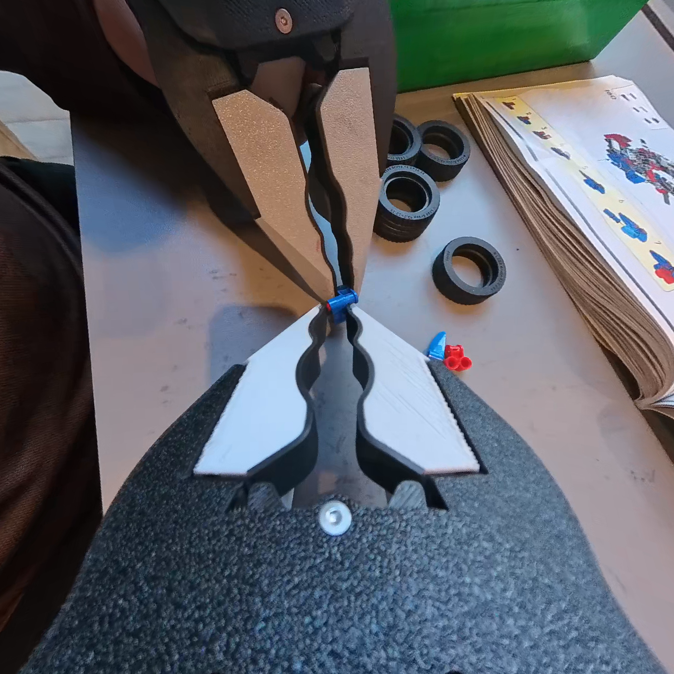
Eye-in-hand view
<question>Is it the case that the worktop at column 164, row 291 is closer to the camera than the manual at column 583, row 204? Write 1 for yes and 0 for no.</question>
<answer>1</answer>
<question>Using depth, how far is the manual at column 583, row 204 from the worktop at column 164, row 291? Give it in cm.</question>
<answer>Roughly 26.5 cm</answer>
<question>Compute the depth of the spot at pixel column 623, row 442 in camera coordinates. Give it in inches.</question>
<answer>Roughly 6.7 in</answer>
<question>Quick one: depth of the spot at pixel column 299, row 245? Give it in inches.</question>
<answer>Roughly 5.2 in</answer>
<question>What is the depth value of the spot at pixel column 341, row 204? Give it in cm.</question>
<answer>Roughly 13.4 cm</answer>
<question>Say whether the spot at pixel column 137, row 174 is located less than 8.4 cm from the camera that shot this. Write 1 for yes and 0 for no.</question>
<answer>0</answer>
